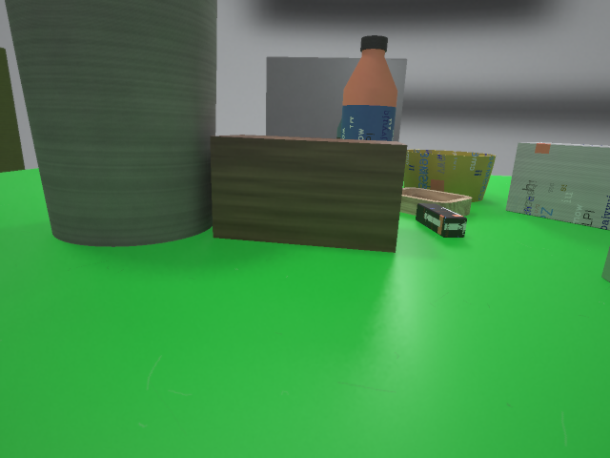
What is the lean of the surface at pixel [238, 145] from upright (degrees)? 0 degrees
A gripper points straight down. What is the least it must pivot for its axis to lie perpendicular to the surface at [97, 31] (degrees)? 88 degrees
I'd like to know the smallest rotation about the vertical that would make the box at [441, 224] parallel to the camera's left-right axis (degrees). 84 degrees
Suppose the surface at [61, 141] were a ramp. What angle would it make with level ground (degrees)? 88 degrees
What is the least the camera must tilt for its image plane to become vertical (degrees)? 15 degrees
